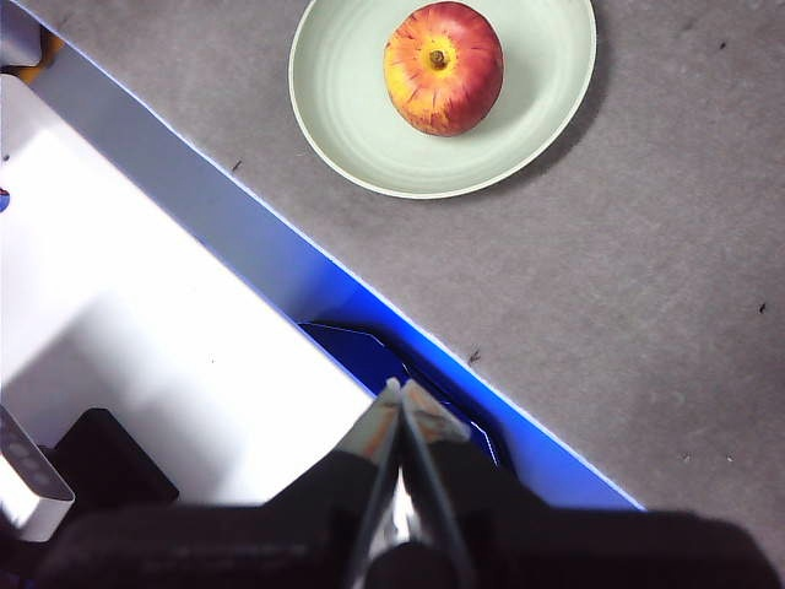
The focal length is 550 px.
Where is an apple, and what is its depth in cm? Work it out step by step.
Position in the image: (443, 66)
Endpoints: (400, 113), (489, 24)
Size in the image = √((489 - 400)² + (113 - 24)²) = 126 px
Real size ≈ 7.0 cm
Depth = focal length × real size / size in the image = 550 × 7.0 / 126 = 30.6 cm
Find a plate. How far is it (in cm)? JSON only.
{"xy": [344, 111], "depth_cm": 39.6}
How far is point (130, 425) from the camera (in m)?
0.376
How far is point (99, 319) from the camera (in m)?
0.398
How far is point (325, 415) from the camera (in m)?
0.350
